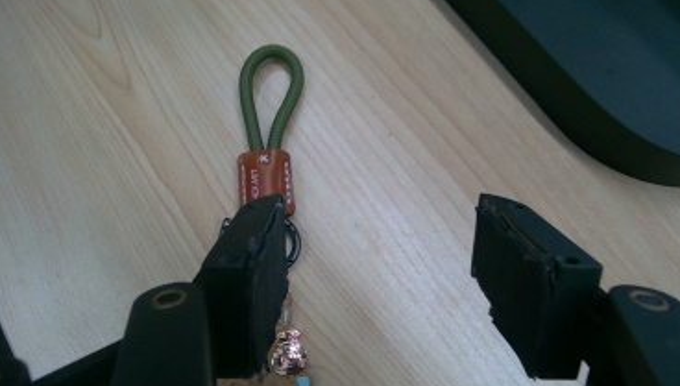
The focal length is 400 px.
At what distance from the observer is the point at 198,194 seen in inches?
7.83

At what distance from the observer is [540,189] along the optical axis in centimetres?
20.4

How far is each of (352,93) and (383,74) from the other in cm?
2.2

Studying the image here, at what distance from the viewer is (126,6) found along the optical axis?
0.774ft

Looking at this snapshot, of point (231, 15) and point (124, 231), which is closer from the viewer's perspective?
point (124, 231)

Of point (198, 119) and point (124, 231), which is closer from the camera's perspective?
point (124, 231)

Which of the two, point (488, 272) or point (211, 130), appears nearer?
point (488, 272)

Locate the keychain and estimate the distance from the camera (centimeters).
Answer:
(267, 176), 19.0 centimeters

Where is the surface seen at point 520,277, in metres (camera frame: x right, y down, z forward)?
(0.036, 0.017, 0.078)

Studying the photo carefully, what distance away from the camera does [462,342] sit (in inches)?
7.03

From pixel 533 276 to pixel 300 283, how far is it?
0.13 m

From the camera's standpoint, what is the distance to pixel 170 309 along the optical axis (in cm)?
6.6

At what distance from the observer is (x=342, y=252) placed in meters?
0.19

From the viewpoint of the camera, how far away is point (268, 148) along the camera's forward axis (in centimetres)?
19.9

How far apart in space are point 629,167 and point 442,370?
0.14 m

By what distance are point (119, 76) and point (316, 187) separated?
0.13 m

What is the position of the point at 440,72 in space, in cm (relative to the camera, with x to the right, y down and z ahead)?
(5.7, -6.8, 22.6)

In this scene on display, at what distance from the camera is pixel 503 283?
85 millimetres
